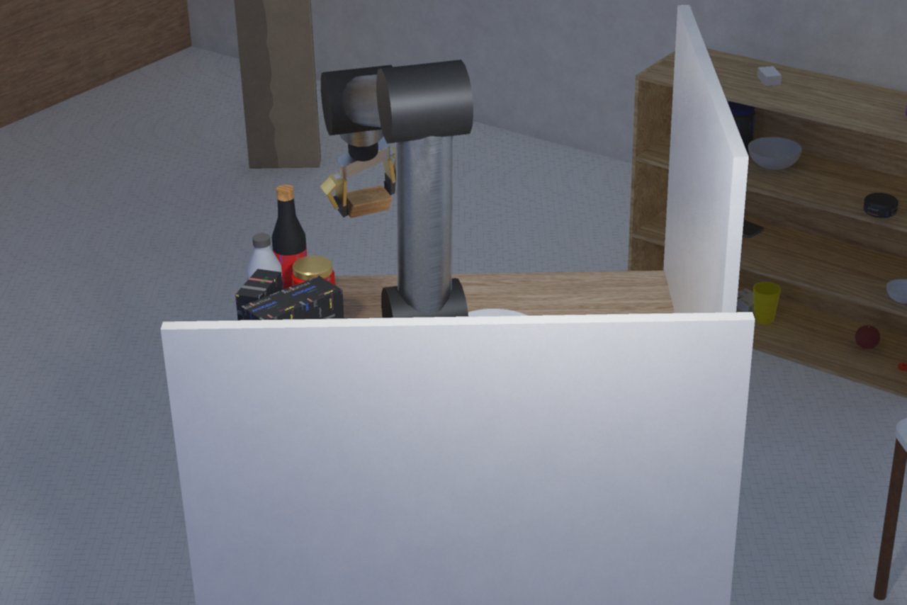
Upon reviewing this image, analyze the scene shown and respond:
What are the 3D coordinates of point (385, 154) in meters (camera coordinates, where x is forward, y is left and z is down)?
(2.769, 0.119, -0.258)

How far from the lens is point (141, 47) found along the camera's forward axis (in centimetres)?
639.8

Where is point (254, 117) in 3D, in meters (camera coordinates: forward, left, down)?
(5.469, 0.685, -0.637)

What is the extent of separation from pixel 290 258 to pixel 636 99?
5.922ft

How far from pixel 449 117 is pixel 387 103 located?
0.09m

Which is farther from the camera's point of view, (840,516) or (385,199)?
(840,516)

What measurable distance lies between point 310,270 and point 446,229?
1.510ft

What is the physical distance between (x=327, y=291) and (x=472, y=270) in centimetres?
239.1

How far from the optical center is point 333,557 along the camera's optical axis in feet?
7.69

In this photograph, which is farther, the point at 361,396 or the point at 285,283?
the point at 285,283

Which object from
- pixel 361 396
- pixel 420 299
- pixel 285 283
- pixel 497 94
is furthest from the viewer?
pixel 497 94

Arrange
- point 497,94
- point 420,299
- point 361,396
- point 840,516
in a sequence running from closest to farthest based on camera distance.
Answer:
point 361,396, point 420,299, point 840,516, point 497,94

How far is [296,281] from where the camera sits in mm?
2736

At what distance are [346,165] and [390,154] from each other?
0.320 ft

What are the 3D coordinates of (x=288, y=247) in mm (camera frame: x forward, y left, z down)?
(2776, 287, -96)

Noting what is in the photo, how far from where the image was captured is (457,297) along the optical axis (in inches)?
95.28

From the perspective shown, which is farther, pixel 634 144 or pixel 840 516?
pixel 634 144

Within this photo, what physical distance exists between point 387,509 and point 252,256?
1.959ft

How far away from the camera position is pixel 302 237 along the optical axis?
2787 millimetres

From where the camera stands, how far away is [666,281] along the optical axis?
9.562ft

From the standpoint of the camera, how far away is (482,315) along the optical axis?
2.79m

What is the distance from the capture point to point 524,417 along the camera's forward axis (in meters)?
2.22

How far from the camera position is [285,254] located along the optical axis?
9.133ft
